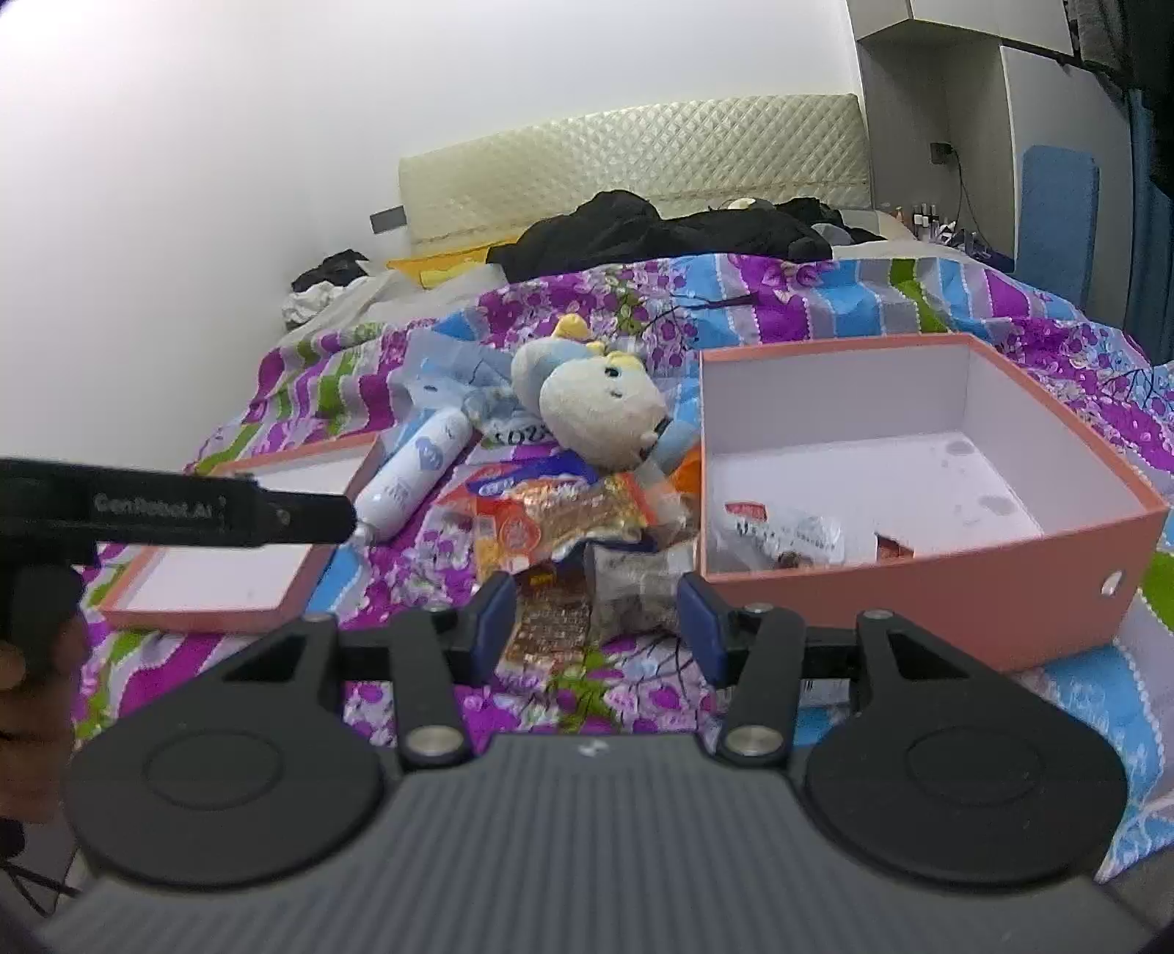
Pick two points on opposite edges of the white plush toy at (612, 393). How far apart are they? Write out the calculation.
Actual size ≈ 11.6 cm
Edge pixels: (561, 443), (642, 365)
Size in the image = sqrt((642 - 561)^2 + (443 - 365)^2) = 112 px
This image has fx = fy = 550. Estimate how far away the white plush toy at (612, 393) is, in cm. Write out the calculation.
Depth = focal length * actual size / size in the image = 550 * 11.6 / 112 = 57.0 cm
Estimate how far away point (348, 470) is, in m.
0.705
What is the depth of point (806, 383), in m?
0.539
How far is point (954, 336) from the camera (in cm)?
48.2
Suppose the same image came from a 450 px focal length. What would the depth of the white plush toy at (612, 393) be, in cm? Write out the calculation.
Depth = focal length * actual size / size in the image = 450 * 11.6 / 112 = 46.6 cm
